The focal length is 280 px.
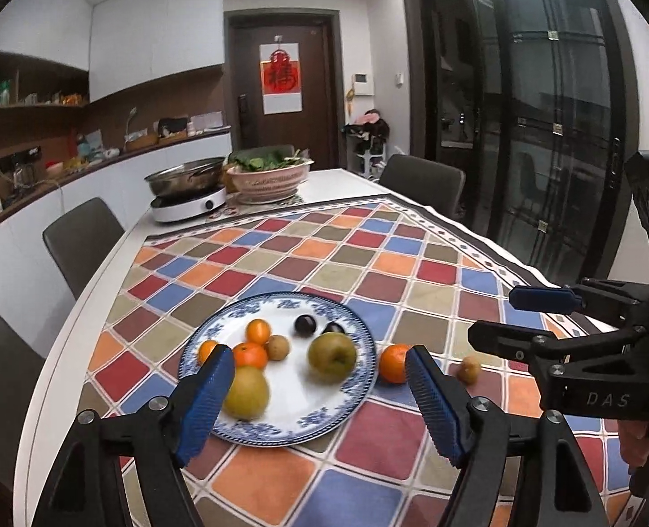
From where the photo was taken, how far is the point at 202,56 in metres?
1.321

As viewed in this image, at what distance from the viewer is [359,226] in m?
0.607

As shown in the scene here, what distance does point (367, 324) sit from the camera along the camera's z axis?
0.334 metres

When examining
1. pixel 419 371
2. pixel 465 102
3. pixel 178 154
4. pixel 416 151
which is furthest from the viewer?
pixel 465 102

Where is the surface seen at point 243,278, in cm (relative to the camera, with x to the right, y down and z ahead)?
(-13.3, 2.3, 44.3)

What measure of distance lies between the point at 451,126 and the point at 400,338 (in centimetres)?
275.3

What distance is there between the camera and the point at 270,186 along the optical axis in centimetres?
74.6

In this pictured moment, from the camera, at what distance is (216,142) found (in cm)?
167.6

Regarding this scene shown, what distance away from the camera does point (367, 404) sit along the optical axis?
0.235 metres

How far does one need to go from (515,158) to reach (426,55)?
1.043 meters

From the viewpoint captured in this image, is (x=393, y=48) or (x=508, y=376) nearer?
(x=508, y=376)

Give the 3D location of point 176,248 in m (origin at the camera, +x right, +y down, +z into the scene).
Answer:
(-0.338, -0.039, 0.569)

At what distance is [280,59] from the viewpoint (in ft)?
6.193

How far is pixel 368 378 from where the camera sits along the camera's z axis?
247 mm

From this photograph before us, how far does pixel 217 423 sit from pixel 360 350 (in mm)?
164

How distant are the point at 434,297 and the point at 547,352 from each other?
0.294 m

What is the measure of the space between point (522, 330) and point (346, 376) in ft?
0.588

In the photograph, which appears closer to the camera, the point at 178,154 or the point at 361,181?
the point at 361,181

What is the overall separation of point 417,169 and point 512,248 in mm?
899

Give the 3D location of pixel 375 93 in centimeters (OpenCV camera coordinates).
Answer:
(45.0, -149.2, 206.3)

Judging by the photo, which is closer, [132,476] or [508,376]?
[132,476]

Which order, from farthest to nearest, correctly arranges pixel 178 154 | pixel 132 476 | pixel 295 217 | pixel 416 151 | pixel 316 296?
pixel 416 151, pixel 178 154, pixel 295 217, pixel 316 296, pixel 132 476

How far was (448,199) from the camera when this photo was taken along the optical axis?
0.716 metres
